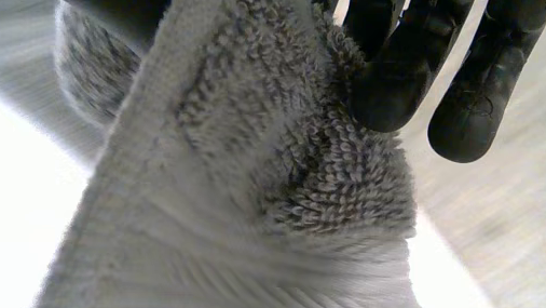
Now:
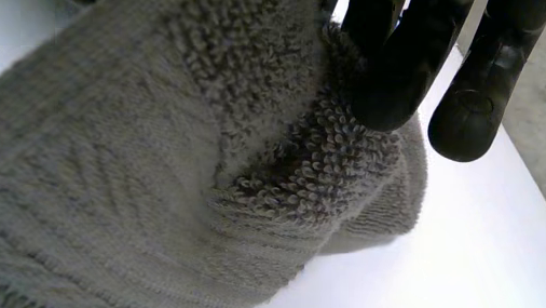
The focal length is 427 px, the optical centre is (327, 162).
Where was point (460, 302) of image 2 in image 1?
out of view
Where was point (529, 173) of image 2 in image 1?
out of view
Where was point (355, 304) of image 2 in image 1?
out of view
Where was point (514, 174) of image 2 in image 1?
out of view
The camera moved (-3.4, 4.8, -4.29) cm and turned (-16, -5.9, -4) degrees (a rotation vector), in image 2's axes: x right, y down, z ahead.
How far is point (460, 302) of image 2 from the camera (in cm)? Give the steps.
Match in image 1: out of view, so can't triangulate
Depth by eye ≈ 31.7 cm
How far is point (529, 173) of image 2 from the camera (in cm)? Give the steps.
Match in image 1: out of view, so can't triangulate
Depth by eye ≈ 59.4 cm
